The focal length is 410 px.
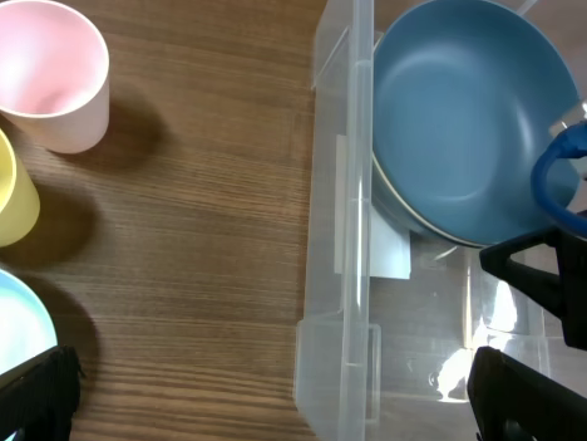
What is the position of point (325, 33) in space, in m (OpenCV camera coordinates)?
(0.026, -0.154, 0.336)

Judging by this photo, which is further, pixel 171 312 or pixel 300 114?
pixel 300 114

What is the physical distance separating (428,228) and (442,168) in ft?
0.299

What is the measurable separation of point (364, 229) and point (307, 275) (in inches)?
4.93

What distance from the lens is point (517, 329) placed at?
0.380m

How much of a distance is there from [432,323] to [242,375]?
0.554 ft

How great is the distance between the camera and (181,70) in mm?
338

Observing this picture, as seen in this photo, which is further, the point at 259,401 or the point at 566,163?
the point at 566,163

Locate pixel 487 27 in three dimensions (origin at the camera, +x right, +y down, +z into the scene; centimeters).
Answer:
(16.3, -16.3, 34.9)

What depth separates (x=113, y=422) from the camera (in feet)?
0.885

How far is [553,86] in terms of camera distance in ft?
1.167

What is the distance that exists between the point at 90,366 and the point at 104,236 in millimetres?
91

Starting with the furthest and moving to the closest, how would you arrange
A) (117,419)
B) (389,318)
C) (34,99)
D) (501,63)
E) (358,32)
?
(501,63) > (389,318) > (34,99) > (117,419) > (358,32)

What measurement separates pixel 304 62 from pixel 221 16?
84mm

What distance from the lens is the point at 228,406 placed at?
11.56 inches

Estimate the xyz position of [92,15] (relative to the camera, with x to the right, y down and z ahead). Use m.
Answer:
(-0.166, -0.168, 0.326)

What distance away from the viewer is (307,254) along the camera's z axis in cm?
33.4

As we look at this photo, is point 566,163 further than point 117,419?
Yes

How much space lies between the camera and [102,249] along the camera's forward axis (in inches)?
11.45

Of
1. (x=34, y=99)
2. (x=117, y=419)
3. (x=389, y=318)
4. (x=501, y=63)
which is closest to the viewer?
(x=117, y=419)

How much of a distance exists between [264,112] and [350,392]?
24.2cm

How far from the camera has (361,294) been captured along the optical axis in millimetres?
204

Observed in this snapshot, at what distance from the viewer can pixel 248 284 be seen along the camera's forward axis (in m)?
0.317
